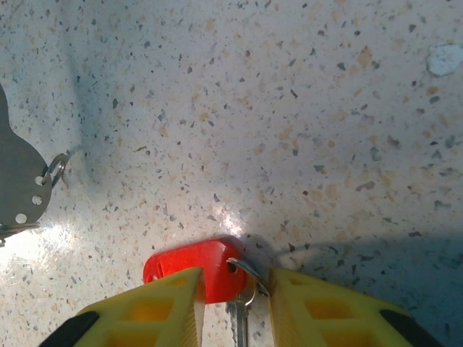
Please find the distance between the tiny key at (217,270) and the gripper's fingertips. Something like 0.8 centimeters.
